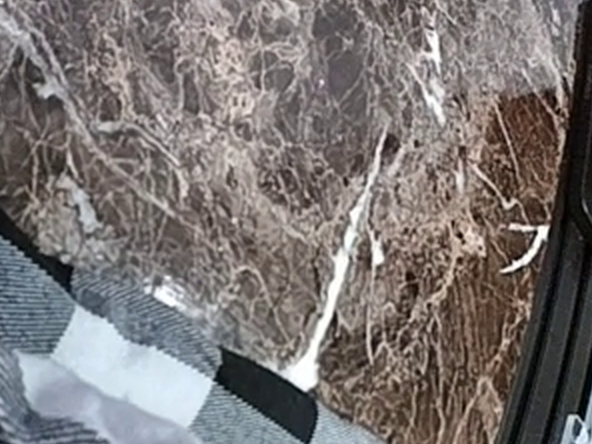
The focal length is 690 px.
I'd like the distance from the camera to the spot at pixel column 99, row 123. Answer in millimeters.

172 mm

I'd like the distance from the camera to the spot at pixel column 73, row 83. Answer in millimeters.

168 mm

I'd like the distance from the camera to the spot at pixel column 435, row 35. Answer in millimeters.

289 mm

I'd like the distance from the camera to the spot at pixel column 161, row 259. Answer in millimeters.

177 mm

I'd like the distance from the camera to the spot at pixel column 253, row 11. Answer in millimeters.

217 mm

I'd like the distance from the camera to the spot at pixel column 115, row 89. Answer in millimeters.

177 mm

